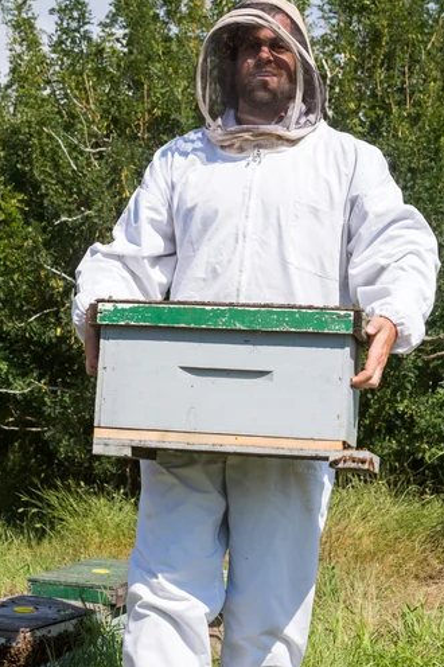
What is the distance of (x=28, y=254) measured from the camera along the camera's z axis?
21.4 ft

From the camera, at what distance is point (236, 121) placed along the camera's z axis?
3.05 metres

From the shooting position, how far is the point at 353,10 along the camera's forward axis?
6.90 metres

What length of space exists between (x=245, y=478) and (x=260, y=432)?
0.27m

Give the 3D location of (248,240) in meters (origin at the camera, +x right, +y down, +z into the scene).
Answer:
(0.07, -0.23, 2.84)

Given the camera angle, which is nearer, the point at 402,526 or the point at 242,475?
the point at 242,475

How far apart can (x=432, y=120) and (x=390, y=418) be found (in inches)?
68.6

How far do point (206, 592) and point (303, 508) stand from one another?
0.30 metres

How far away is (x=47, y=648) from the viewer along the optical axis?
354cm

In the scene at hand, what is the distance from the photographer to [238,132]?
2919 millimetres

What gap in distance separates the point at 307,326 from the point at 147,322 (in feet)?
1.18

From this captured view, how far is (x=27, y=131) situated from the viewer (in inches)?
261

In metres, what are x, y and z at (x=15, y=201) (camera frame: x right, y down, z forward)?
(-1.19, -0.76, 6.54)

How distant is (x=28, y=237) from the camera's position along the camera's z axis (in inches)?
257

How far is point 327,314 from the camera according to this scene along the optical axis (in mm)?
2426

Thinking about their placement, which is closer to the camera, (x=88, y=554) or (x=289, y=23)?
(x=289, y=23)

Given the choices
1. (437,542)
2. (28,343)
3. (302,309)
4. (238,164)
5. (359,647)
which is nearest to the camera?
(302,309)

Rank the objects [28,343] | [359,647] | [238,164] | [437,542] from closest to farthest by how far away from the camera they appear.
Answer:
[238,164], [359,647], [437,542], [28,343]

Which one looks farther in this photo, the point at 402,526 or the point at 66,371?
the point at 66,371

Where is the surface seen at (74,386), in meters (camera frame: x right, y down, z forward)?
(-0.86, 0.31, 6.66)

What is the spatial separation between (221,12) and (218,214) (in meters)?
4.31

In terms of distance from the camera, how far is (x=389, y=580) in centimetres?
526

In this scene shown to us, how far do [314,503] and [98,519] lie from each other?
361cm
